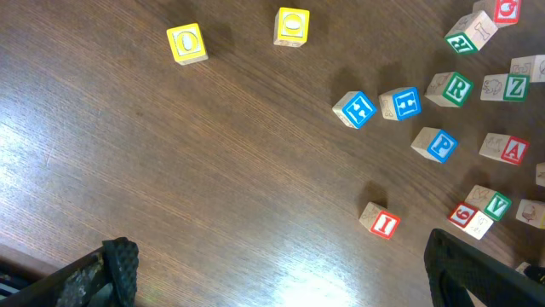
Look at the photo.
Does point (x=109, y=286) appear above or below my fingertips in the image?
below
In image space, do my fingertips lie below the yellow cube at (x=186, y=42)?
yes
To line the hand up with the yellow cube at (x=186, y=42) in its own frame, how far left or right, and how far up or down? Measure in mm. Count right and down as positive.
-82, -52
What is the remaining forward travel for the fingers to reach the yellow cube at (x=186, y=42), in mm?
212
